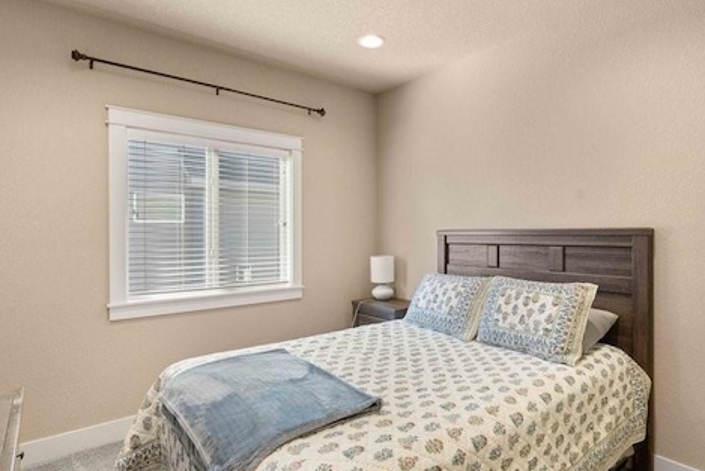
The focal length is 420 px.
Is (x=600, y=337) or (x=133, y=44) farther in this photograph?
(x=133, y=44)

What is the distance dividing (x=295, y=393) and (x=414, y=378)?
528 millimetres

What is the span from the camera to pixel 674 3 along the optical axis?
6.46 ft

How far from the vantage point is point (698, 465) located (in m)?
1.90

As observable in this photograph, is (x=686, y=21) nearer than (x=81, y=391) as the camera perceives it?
Yes

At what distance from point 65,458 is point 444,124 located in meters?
3.30

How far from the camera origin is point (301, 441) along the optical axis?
4.34ft

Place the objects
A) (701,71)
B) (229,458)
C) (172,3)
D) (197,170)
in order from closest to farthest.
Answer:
(229,458) < (701,71) < (172,3) < (197,170)

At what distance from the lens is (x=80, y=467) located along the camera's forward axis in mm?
2539

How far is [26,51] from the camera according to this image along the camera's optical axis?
2603 millimetres

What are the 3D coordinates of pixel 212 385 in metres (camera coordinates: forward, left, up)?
(1.75, 0.54, -0.60)

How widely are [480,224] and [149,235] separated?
227cm

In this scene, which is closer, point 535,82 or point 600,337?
point 600,337

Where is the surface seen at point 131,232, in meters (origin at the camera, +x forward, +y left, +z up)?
(2.90, 1.40, 0.02)

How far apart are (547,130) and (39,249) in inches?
123

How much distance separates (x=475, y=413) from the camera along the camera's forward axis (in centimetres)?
144

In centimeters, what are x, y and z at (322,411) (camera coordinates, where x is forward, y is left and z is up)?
(145, 9, -60)

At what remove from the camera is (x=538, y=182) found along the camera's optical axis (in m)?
2.62

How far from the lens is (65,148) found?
269 cm

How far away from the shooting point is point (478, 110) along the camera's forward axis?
301 centimetres

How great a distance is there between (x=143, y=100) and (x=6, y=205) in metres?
0.96

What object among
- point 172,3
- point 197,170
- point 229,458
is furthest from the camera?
point 197,170

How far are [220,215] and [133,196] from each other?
569mm
